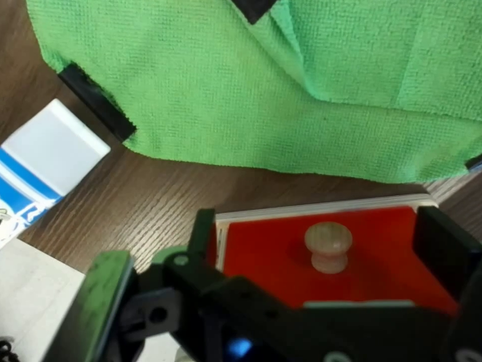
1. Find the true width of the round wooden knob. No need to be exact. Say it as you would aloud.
two centimetres
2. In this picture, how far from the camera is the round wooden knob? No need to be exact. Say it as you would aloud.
eighteen centimetres
